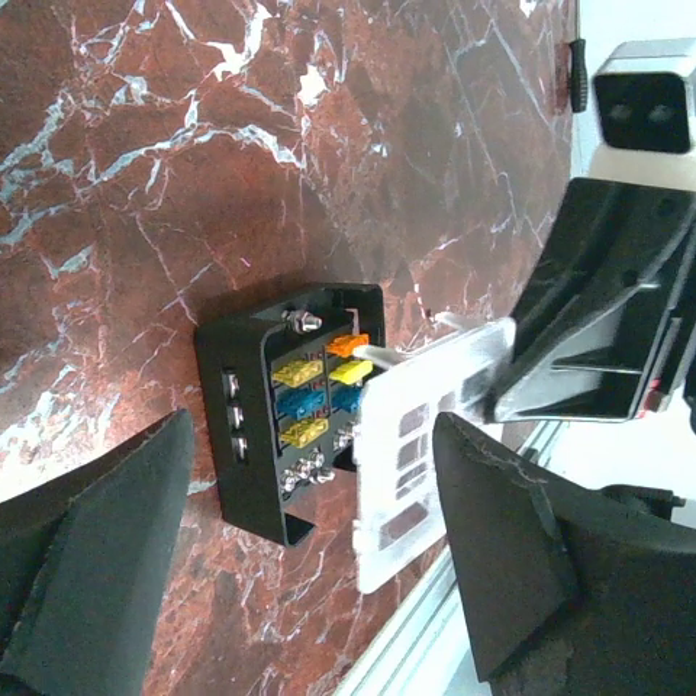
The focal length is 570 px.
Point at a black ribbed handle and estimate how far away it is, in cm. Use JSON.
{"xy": [579, 86], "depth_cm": 61.2}
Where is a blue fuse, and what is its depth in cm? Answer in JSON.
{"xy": [299, 405], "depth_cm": 21.3}
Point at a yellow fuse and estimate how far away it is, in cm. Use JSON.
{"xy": [353, 370], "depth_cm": 23.9}
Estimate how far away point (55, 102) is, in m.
0.156
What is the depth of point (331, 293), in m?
0.255
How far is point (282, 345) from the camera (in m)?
0.214
